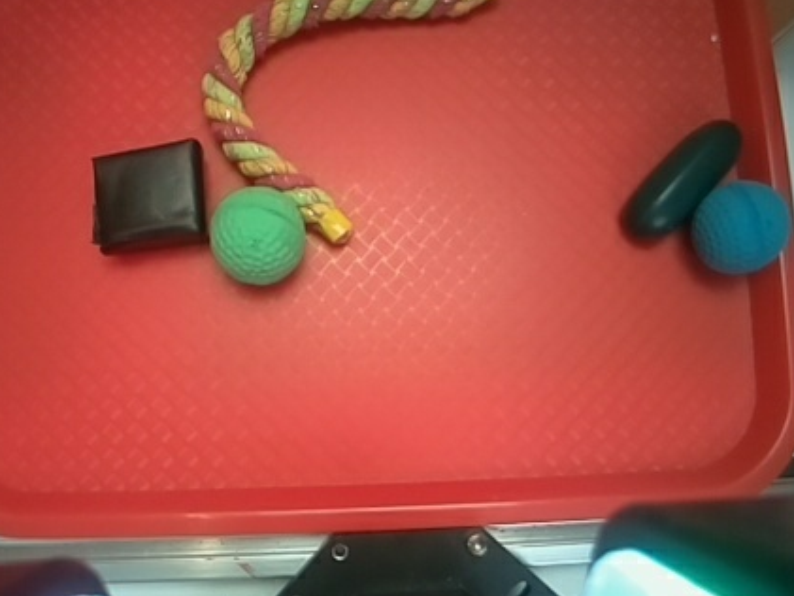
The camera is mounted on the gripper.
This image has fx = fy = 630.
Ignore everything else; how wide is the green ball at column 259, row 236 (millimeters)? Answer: 39 mm
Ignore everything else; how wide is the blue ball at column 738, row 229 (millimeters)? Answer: 43 mm
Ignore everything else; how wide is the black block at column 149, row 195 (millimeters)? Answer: 48 mm
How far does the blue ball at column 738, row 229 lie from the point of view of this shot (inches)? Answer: 10.5 in
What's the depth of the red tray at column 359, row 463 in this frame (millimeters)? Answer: 283 mm
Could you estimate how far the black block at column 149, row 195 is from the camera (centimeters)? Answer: 26.8 cm
